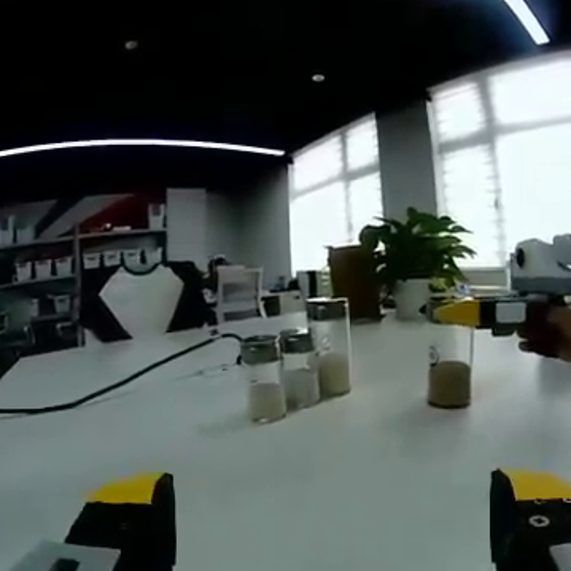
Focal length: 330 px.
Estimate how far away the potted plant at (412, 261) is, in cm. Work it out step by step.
Real span ≈ 29.8 cm
Edge pixels: (379, 278), (460, 239)
Span in pixels = √((460 - 379)² + (278 - 239)²) = 90 px
Depth = focal length × real span / span in pixels = 330 × 29.8 / 90 = 109.3 cm
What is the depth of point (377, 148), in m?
3.100
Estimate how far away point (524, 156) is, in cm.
202.2
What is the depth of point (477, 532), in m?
0.166
